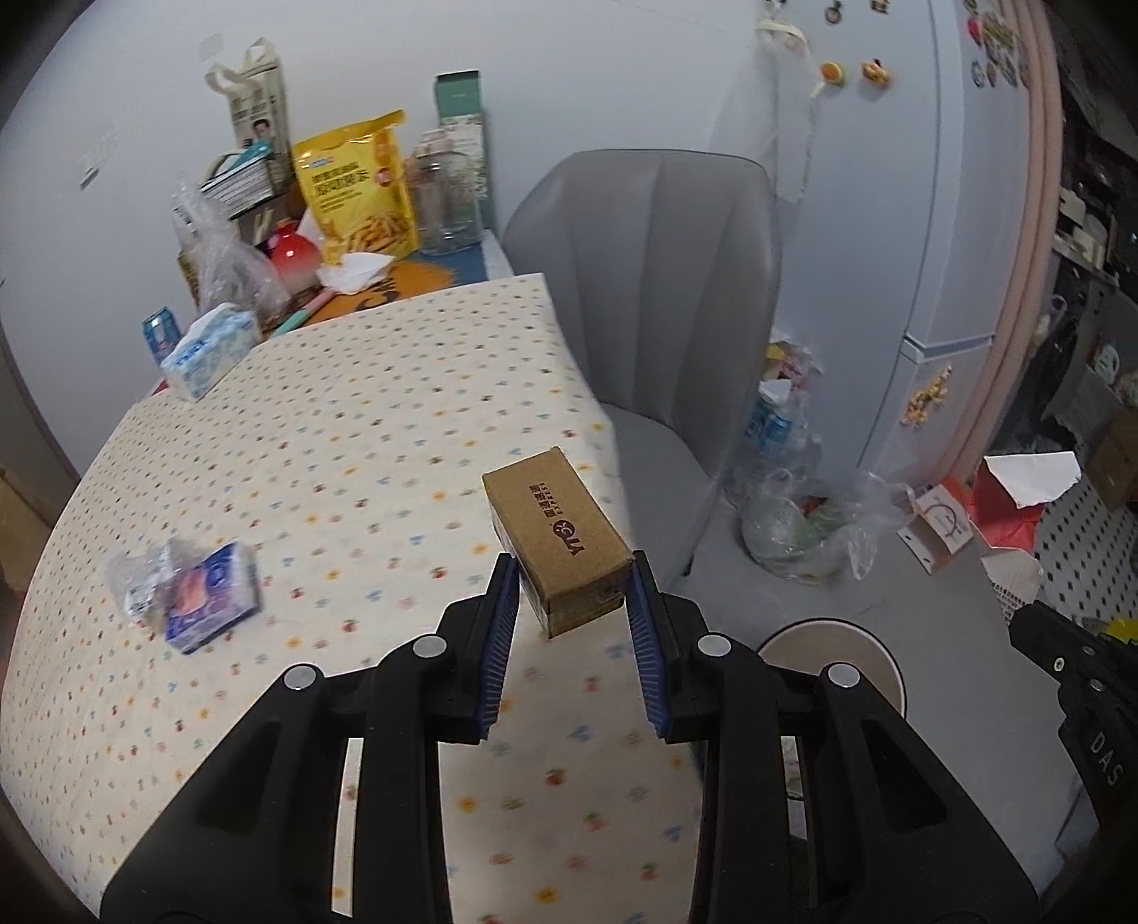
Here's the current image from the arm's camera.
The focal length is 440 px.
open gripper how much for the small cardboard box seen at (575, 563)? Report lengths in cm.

2.6 cm

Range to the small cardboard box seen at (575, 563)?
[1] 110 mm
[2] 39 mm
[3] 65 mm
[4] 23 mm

[1] 110 mm

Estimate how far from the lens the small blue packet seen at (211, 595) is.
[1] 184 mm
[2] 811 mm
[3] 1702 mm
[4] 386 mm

[1] 184 mm

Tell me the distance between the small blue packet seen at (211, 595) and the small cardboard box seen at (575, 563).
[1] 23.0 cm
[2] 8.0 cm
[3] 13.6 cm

[1] 23.0 cm

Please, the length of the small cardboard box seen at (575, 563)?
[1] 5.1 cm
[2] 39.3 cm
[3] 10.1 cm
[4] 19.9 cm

[1] 5.1 cm

